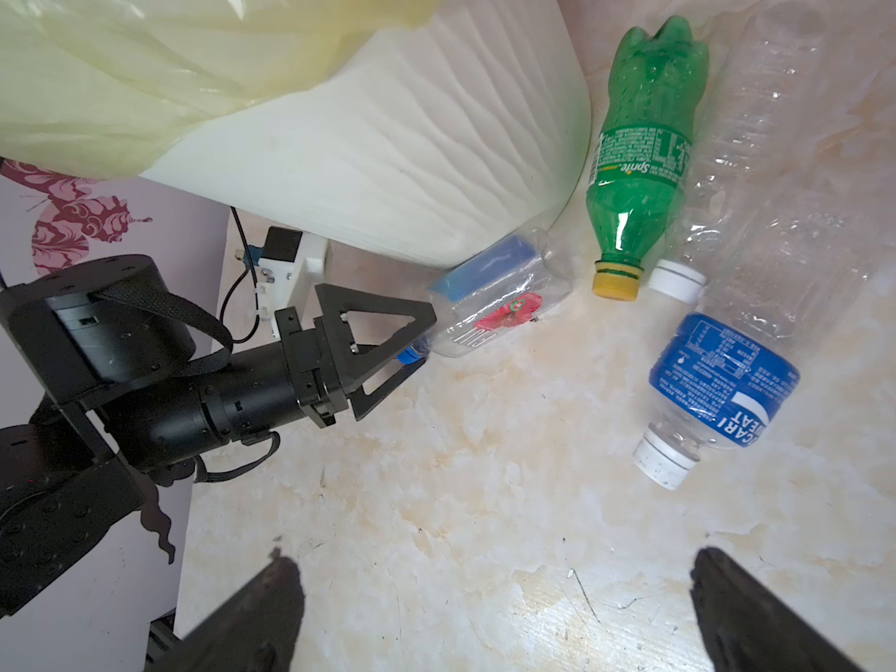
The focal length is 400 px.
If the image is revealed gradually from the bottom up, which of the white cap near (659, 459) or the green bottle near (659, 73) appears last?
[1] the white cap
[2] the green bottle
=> 2
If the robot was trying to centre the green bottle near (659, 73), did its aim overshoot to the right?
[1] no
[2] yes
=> 1
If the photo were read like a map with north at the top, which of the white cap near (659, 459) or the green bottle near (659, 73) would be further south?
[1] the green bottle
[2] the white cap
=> 2
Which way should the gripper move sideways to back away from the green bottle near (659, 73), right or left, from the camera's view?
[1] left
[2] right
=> 1
